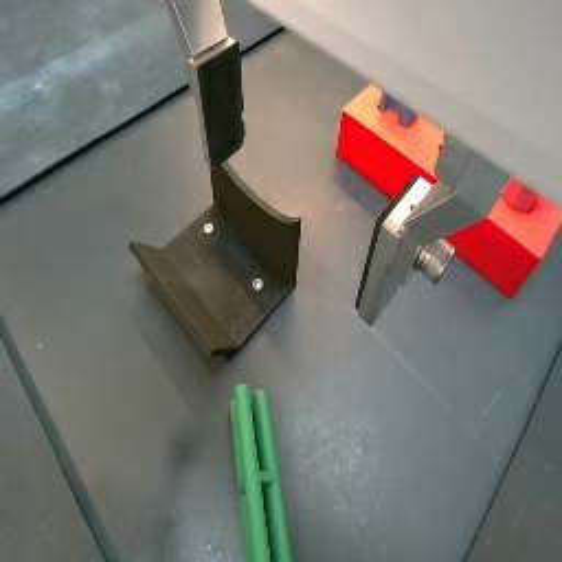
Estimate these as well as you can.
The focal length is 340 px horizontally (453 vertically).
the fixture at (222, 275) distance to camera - 34 centimeters
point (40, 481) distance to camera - 24 centimeters
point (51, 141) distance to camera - 40 centimeters
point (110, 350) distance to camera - 31 centimeters
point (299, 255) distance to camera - 36 centimeters
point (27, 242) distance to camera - 36 centimeters
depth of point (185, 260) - 35 centimeters
